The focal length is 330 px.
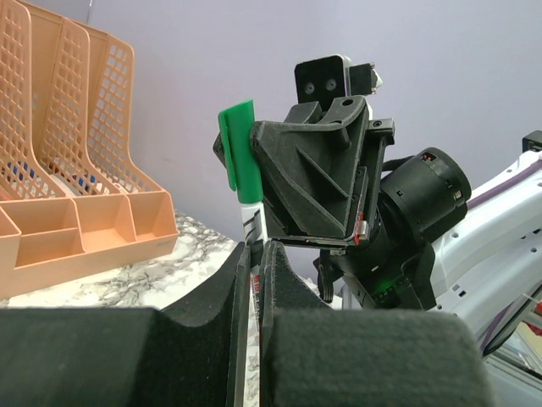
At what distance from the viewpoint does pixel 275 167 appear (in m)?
0.140

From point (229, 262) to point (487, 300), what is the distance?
36.1 centimetres

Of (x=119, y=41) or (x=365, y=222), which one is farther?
(x=119, y=41)

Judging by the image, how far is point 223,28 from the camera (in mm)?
638

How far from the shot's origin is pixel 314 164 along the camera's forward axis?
0.169 m

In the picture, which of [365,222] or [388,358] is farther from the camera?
[365,222]

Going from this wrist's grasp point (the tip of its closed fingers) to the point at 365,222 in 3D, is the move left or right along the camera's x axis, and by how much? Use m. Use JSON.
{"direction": "right", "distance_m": 0.059}

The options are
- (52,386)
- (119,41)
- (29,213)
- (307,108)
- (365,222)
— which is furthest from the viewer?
(119,41)

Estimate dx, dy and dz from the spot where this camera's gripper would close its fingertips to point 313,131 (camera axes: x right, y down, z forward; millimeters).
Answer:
(28, -58, 23)

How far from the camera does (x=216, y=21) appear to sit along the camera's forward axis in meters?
0.637

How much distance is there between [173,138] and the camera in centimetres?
71.7

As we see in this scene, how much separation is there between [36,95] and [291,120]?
562 mm

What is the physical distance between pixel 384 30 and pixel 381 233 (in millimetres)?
466

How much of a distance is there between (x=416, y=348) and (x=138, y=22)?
2.632 ft

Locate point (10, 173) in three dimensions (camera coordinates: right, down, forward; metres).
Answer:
(-0.406, -0.053, 0.505)

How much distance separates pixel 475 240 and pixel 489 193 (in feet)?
0.168

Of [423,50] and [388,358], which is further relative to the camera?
[423,50]

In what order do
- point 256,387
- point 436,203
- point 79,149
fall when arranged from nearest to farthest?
point 256,387
point 436,203
point 79,149

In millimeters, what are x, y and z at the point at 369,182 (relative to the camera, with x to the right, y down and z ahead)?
(60, -16, 207)

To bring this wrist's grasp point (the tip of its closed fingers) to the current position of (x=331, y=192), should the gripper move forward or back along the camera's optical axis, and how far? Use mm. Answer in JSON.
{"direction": "forward", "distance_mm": 34}

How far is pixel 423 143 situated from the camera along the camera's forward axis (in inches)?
23.84

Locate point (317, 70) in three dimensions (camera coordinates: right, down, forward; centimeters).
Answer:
(3.4, -10.7, 25.8)

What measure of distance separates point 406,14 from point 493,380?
0.719 m

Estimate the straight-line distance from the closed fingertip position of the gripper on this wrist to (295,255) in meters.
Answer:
0.582

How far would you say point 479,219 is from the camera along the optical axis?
0.307m

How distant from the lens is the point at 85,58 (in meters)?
0.523

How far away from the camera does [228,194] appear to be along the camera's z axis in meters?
0.721
